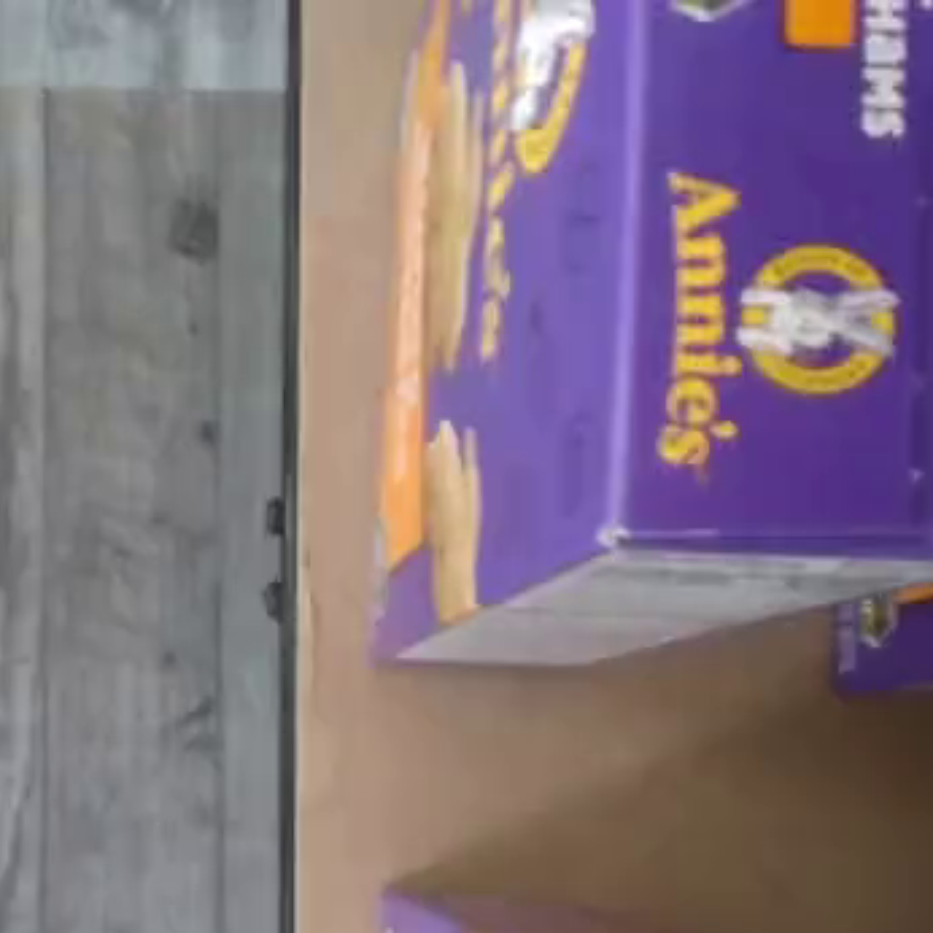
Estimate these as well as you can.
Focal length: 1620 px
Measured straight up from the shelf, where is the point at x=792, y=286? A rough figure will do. 0.20 m
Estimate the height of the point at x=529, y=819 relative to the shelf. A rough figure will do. 0.00 m
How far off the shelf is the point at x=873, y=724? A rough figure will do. 0.00 m
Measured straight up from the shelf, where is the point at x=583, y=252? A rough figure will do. 0.19 m
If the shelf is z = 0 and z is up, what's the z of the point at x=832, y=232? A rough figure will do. 0.20 m
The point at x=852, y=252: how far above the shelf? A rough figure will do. 0.20 m
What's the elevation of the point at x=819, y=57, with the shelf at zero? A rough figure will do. 0.20 m
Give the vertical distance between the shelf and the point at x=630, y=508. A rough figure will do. 0.20 m
